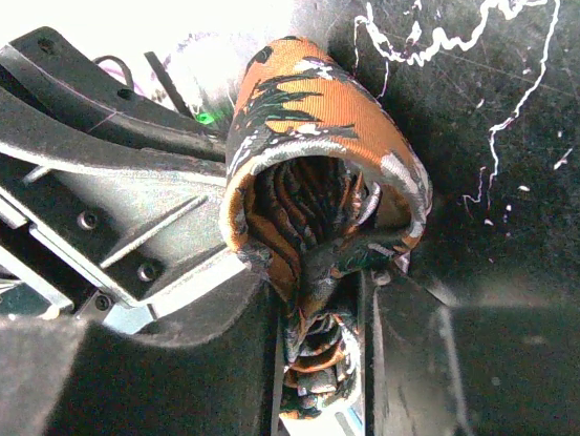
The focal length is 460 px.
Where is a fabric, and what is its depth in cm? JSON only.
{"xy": [326, 196], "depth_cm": 12.5}
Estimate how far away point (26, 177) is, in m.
0.151
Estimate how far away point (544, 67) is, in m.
0.081
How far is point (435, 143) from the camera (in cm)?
11.6
